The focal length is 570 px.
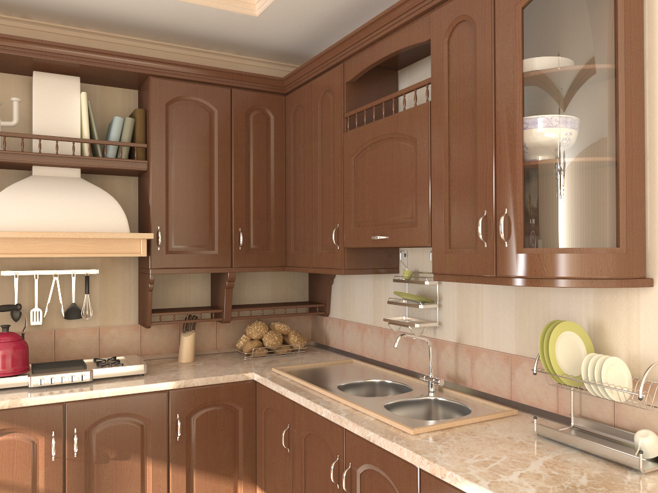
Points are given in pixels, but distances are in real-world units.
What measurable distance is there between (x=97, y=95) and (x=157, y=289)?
103 cm

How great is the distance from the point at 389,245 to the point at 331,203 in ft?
1.65

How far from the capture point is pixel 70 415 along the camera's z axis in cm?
225

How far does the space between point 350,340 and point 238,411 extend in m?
0.73

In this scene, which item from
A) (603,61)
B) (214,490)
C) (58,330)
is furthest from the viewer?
(58,330)

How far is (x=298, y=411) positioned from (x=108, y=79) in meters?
1.84

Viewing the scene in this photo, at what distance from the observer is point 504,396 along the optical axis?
2.08 meters

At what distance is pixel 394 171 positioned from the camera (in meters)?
2.18

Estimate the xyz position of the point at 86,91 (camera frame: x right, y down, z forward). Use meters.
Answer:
(-1.21, -0.78, 2.85)

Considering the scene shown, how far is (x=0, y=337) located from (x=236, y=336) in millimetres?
1213

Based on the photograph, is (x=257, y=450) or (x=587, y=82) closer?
(x=587, y=82)

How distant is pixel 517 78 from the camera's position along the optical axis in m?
1.65

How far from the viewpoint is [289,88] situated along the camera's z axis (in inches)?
118

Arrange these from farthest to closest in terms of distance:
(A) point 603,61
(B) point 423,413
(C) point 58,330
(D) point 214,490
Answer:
(C) point 58,330 > (D) point 214,490 > (B) point 423,413 > (A) point 603,61

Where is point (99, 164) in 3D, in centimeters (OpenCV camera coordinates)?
(-106, -38, 264)

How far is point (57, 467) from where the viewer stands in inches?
87.7

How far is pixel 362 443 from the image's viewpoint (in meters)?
1.82

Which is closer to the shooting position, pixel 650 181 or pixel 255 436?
pixel 650 181

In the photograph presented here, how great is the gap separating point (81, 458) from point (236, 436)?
65 centimetres

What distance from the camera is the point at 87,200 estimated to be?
254cm

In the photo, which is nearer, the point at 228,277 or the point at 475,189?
the point at 475,189

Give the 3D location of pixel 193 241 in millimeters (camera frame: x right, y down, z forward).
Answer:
(-669, -24, 2804)

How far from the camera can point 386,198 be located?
2.22 m
